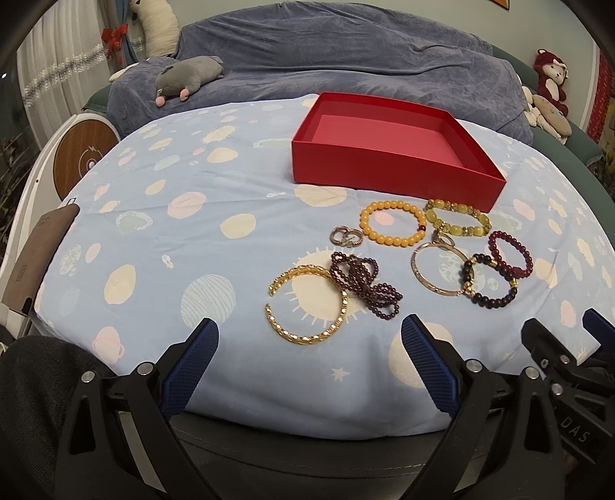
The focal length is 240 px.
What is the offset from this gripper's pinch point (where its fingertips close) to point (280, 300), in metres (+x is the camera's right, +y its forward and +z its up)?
(-0.019, 0.037, -0.001)

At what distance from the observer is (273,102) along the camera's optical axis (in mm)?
478

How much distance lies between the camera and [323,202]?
0.756 ft

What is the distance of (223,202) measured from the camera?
238mm

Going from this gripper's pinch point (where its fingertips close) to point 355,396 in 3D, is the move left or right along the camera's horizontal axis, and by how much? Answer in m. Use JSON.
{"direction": "right", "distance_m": 0.029}

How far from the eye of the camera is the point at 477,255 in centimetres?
17.8

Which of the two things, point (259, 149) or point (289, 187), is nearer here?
point (289, 187)

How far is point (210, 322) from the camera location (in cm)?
10.6

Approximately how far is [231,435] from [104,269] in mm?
206

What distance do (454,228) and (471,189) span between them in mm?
58

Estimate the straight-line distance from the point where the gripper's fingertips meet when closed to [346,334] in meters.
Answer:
0.04

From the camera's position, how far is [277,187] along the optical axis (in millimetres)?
250

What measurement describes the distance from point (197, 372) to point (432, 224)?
0.754ft

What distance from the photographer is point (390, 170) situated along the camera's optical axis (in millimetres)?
218

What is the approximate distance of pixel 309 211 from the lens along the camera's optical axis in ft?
0.73

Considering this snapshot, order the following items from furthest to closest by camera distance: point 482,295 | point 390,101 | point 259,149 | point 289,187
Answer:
point 390,101 → point 259,149 → point 289,187 → point 482,295

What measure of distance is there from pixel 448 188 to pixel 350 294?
0.536 ft

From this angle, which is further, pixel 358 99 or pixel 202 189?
pixel 358 99

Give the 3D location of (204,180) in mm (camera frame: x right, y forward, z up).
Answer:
(-130, 267, 87)

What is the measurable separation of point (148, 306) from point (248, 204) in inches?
5.47

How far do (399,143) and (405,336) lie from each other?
1.031 ft

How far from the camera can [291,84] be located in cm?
80.5

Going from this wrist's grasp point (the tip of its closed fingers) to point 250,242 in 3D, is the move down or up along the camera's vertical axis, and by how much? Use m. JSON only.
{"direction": "up", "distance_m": 0.041}

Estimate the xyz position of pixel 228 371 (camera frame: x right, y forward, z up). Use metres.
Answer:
(-0.051, 0.133, -0.079)

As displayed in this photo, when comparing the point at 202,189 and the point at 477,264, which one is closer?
the point at 477,264

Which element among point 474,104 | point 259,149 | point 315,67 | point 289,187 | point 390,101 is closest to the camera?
point 289,187

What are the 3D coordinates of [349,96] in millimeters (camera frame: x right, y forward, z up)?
(75, 359, 277)
